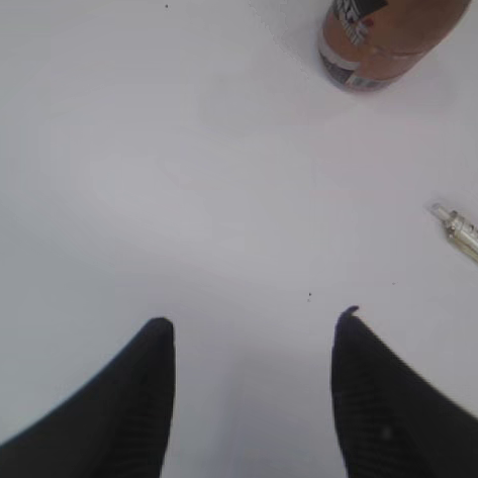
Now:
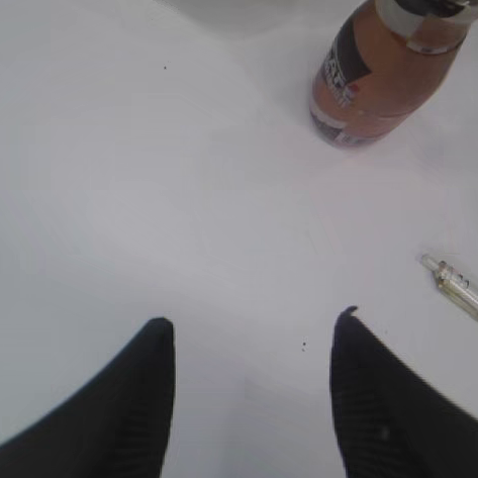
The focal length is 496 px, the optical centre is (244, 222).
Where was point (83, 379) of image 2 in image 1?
[86, 326]
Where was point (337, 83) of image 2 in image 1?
[349, 18]
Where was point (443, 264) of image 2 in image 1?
[454, 214]
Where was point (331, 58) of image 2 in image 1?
out of view
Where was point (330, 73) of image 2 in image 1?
[343, 7]
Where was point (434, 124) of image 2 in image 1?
[450, 67]
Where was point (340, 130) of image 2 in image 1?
[351, 72]
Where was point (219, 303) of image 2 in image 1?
[223, 253]
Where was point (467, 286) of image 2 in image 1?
out of view
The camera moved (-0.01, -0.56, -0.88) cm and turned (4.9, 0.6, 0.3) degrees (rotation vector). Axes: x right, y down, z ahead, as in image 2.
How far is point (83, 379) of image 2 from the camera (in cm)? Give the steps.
Same point in image 1: (86, 326)
Lens distortion: small
With the camera's turn undone = (86, 326) rotated by (-4.9, -0.6, -0.3) degrees = (77, 373)
Shift in x = 77 - 83 = -6 px, too small to triangulate
Estimated depth ≈ 27.7 cm
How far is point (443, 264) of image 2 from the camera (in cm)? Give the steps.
Same point in image 1: (454, 214)
Lens distortion: small
With the camera's turn undone = (454, 214) rotated by (-4.9, -0.6, -0.3) degrees = (448, 255)
Shift in y = 255 - 264 = -9 px, too small to triangulate
Estimated depth ≈ 30.4 cm
